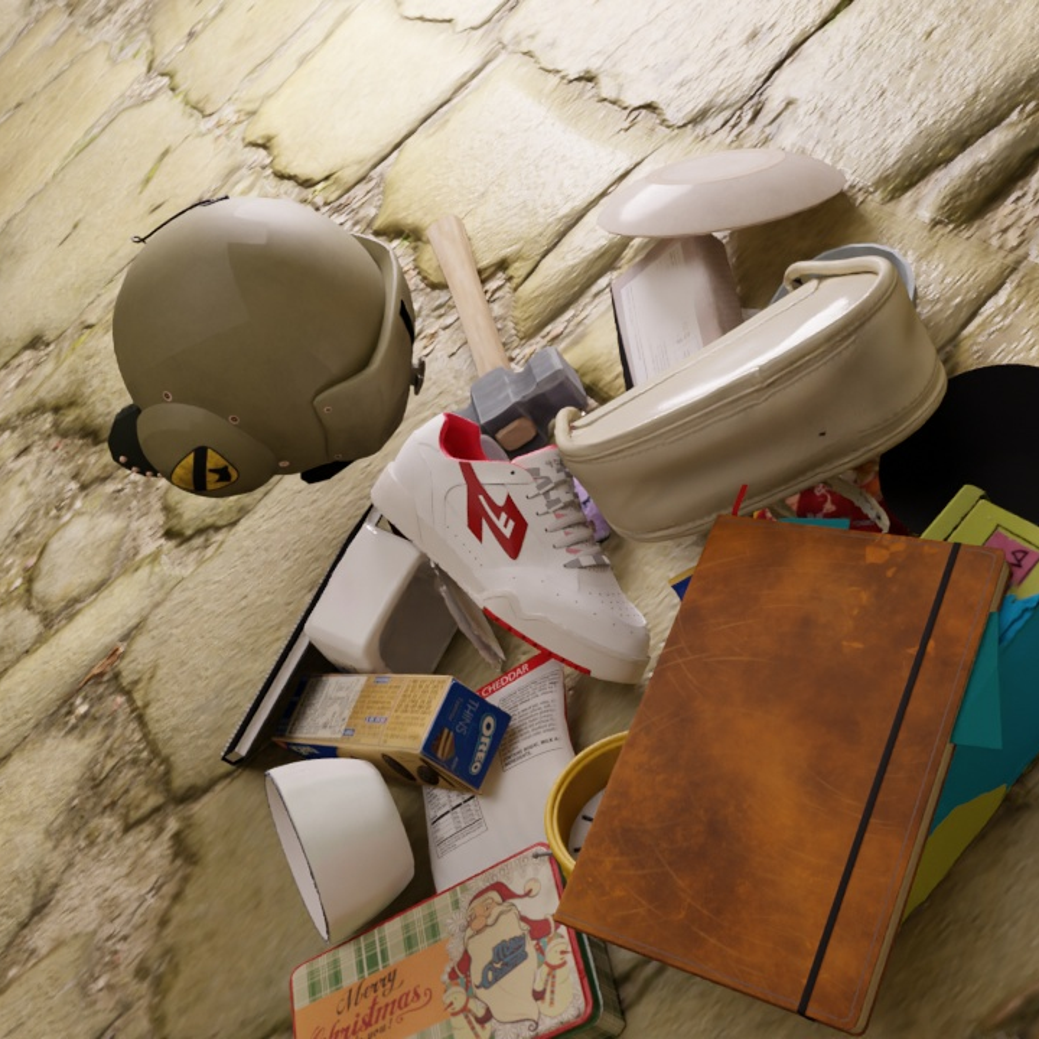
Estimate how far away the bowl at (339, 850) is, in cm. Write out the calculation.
Endpoints: (287, 764), (350, 937)
True size ≈ 11.8 cm
Apparent size = √((350 - 287)² + (937 - 764)²) = 184 px
Focal length ≈ 1320 px
Distance = focal length × true size / apparent size = 1320 × 11.8 / 184 = 84.7 cm
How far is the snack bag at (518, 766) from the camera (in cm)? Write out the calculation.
Endpoints: (534, 656), (473, 876)
True size ≈ 14.9 cm
Apparent size = √((534 - 473)² + (876 - 656)²) = 228 px
Distance = focal length × true size / apparent size = 1320 × 14.9 / 228 = 86.3 cm
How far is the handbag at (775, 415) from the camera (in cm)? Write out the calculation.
Endpoints: (600, 511), (916, 309)
True size ≈ 23.2 cm
Apparent size = √((916 - 600)² + (511 - 309)²) = 375 px
Distance = focal length × true size / apparent size = 1320 × 23.2 / 375 = 81.7 cm
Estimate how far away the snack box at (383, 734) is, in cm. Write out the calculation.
Endpoints: (296, 699), (499, 749)
True size ≈ 14.1 cm
Apparent size = √((499 - 296)² + (749 - 699)²) = 209 px
Distance = focal length × true size / apparent size = 1320 × 14.1 / 209 = 89.1 cm
